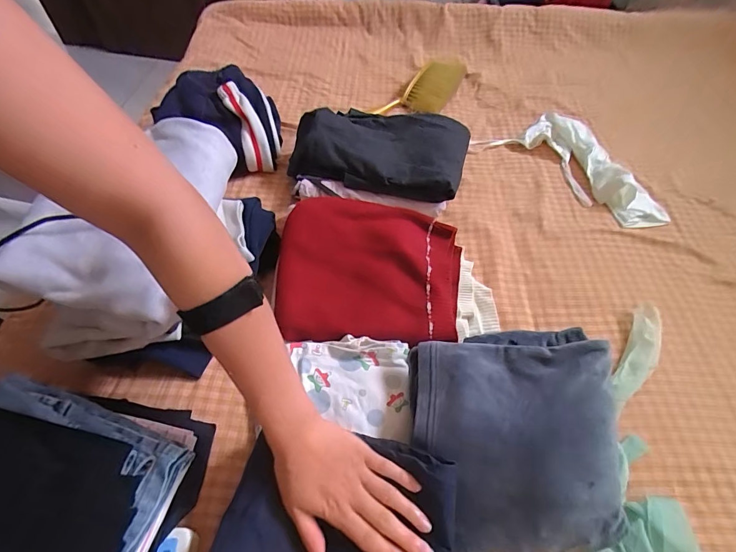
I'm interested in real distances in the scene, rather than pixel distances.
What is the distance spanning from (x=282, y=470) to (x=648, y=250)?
0.67 metres

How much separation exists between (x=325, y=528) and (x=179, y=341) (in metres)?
0.28

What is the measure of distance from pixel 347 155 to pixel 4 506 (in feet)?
1.87

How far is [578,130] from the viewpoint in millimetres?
794

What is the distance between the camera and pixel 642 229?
2.225 feet

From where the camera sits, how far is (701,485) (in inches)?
17.02

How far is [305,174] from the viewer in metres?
0.66

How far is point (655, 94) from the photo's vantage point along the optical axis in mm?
911

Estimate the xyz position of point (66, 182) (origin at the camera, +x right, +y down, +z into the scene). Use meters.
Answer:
(-0.179, -0.055, 0.227)

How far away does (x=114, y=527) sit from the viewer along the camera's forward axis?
31.4cm

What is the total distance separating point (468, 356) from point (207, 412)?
0.32 meters

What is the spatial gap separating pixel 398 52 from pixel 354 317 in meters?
0.83

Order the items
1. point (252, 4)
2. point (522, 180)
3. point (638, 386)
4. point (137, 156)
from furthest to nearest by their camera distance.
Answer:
point (252, 4) → point (522, 180) → point (638, 386) → point (137, 156)

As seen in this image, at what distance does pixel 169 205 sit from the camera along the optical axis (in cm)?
25.6

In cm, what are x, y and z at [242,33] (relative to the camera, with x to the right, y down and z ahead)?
(-33.3, -64.2, 101.4)

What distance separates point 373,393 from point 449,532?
0.525 feet

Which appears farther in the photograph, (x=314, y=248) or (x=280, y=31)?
(x=280, y=31)

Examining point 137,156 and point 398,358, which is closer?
point 137,156

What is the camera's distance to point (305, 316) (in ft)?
1.62

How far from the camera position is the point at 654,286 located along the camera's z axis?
60.2 centimetres

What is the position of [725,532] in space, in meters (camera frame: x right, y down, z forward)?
(0.378, 0.272, 0.406)

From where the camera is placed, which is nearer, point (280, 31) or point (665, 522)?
point (665, 522)

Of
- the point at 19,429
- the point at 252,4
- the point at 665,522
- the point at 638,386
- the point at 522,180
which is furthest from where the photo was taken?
the point at 252,4
